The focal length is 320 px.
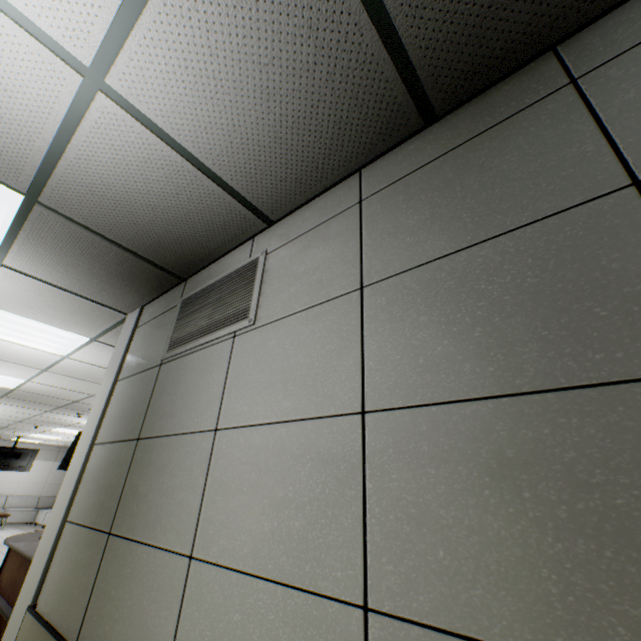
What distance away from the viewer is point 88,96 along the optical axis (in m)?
1.37

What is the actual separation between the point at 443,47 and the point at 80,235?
7.52 feet

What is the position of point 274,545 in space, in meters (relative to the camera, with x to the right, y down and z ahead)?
(-0.15, 0.74, 1.05)

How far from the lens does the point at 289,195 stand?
5.74 feet

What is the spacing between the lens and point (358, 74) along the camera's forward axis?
1231 millimetres

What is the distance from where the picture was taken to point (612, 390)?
2.23 feet

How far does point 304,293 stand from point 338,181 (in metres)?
0.65

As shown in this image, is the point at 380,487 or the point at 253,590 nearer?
the point at 380,487

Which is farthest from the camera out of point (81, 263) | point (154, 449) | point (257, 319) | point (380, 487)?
point (81, 263)

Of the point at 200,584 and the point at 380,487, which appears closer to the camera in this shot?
the point at 380,487

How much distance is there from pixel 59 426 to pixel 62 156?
450 inches

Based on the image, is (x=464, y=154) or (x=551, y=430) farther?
(x=464, y=154)

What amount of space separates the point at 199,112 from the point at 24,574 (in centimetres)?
450

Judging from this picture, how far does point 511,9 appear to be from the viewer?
1047 millimetres

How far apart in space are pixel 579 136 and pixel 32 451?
18.3 meters

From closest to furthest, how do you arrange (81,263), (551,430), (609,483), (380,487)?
(609,483) → (551,430) → (380,487) → (81,263)

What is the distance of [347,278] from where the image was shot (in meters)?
1.35

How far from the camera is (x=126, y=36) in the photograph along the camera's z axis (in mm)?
1175

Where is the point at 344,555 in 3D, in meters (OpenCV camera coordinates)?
(0.07, 0.66, 0.90)

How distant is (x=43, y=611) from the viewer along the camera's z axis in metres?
1.87

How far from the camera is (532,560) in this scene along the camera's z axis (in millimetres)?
652

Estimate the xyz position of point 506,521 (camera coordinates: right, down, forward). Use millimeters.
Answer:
(407, 440, 703)

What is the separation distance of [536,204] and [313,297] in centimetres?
86
